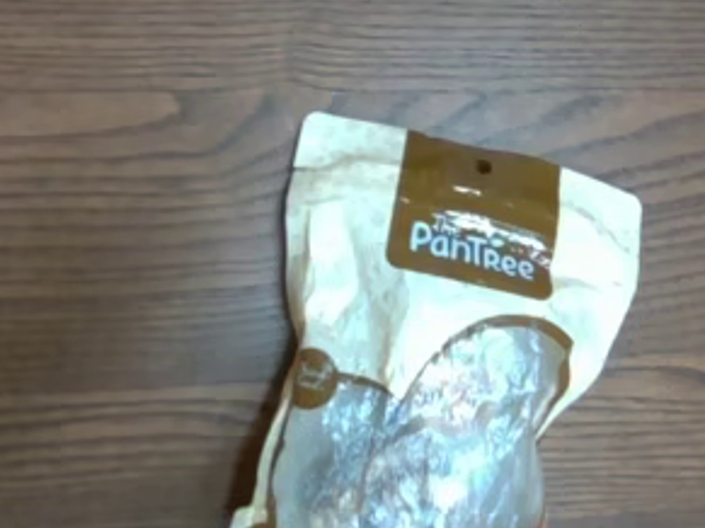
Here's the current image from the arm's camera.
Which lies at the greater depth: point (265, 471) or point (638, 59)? point (638, 59)
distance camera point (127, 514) about 32.4 cm
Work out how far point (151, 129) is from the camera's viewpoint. about 33.5 cm
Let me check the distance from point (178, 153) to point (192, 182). about 1.3 cm
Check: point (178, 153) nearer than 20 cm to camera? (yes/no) no
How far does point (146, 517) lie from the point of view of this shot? about 32.4 cm
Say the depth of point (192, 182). about 33.5 cm
